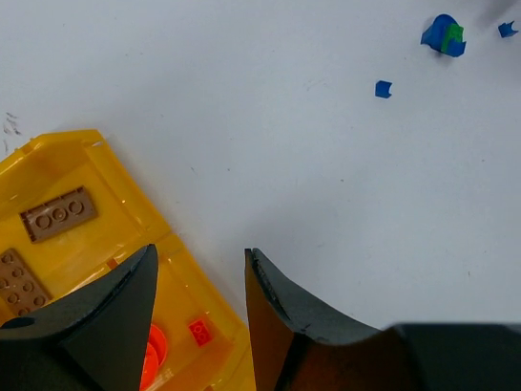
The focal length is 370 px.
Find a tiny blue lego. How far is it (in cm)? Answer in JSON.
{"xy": [443, 35], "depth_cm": 43.7}
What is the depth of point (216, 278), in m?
0.374
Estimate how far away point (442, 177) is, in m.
0.429
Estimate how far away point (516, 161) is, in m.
0.447
